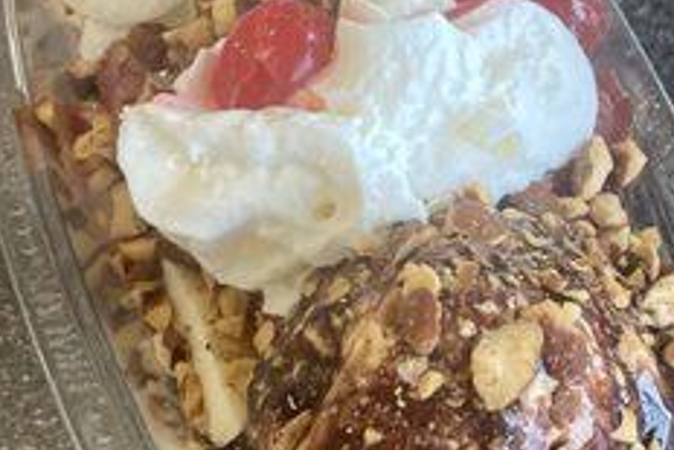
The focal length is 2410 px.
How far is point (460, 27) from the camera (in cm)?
43.6
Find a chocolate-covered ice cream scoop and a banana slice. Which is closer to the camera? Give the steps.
Chocolate-covered ice cream scoop: at (463, 405), depth ≈ 38.4 cm
Banana slice: at (204, 355), depth ≈ 42.8 cm
Depths: 38.4 < 42.8
Answer: chocolate-covered ice cream scoop
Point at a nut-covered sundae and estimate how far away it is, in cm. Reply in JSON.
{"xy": [352, 187], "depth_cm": 41.6}
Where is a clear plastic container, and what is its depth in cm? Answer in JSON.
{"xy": [137, 422], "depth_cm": 42.2}
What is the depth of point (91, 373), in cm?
42.4
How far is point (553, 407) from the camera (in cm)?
38.9
